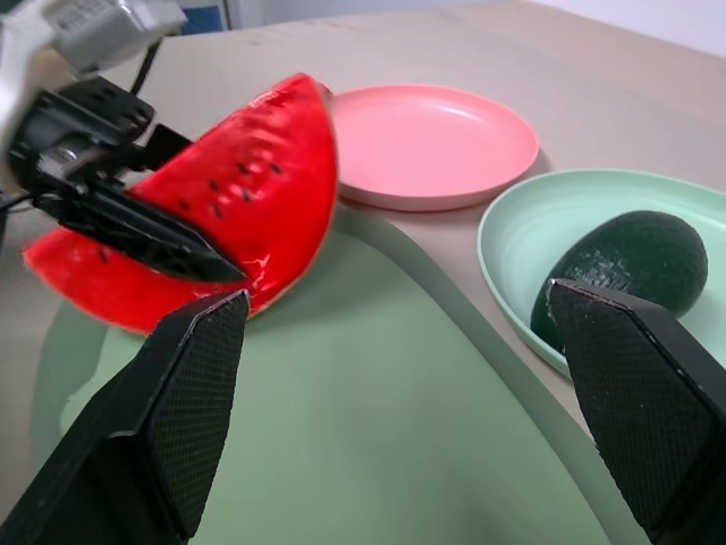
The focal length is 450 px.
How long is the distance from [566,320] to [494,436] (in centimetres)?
10.6

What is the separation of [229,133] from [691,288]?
0.726 ft

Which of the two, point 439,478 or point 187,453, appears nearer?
point 187,453

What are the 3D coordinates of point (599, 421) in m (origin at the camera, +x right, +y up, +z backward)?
(0.045, -0.028, -0.082)

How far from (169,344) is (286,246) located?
0.470 feet

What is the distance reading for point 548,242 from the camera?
0.270 m

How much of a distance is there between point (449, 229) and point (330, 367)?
12.5 cm

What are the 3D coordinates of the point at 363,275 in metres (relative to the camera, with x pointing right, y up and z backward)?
(0.004, -0.002, -0.255)

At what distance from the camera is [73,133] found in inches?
7.27

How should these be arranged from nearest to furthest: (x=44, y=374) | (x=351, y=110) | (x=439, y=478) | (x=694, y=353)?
1. (x=694, y=353)
2. (x=439, y=478)
3. (x=44, y=374)
4. (x=351, y=110)

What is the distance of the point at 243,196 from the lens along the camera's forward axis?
200 millimetres

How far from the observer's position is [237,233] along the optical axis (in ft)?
0.667

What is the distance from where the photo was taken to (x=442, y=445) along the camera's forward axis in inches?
7.15

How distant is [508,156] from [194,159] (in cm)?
24.2

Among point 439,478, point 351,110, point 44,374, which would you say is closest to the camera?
point 439,478

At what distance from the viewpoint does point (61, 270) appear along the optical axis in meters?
0.198

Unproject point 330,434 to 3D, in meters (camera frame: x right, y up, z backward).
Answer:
(-0.011, -0.067, -0.185)

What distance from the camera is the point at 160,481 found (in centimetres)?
6.1

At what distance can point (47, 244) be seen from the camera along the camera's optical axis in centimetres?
19.5

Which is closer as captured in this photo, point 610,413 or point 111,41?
point 610,413

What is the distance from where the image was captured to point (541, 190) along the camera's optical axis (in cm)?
29.8

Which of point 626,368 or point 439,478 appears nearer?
point 626,368

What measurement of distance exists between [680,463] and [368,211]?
9.79 inches
